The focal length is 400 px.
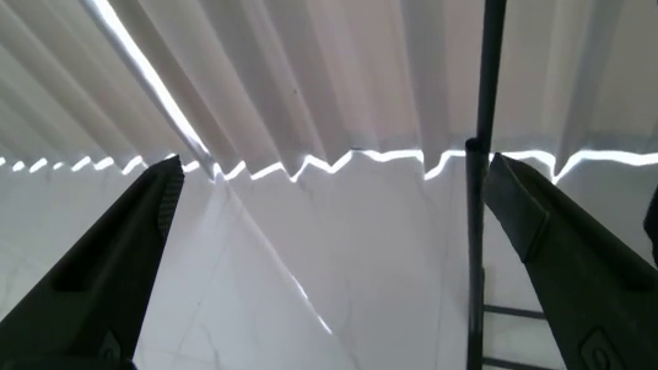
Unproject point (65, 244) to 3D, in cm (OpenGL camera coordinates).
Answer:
(-118.3, -26.6, -170.3)

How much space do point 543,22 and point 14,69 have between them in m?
1.919

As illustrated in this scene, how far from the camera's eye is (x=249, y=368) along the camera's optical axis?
3.902ft

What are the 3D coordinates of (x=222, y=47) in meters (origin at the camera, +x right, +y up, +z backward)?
(-0.334, 0.433, -1.222)

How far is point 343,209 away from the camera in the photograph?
57.95 inches

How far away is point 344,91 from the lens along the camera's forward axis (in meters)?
1.393

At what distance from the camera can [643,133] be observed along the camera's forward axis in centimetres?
127.6

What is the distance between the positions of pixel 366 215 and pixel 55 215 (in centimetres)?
151.4

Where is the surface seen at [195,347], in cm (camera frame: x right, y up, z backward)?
(-43.4, -52.8, -127.0)

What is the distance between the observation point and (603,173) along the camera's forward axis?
1.319 metres

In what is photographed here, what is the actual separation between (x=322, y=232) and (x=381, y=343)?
43.3 centimetres

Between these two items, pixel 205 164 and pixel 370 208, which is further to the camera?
pixel 205 164

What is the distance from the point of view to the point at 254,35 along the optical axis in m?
1.223

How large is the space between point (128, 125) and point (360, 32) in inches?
43.71

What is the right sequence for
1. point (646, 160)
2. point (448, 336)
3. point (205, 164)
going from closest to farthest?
point (448, 336), point (646, 160), point (205, 164)

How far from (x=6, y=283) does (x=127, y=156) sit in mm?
747

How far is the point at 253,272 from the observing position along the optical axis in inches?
54.93

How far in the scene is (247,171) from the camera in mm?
1701

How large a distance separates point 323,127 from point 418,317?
29.11 inches

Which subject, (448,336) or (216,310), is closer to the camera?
(448,336)

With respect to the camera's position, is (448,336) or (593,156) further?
(593,156)

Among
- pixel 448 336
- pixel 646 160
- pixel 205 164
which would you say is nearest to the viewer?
pixel 448 336

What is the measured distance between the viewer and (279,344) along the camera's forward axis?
1.215 m
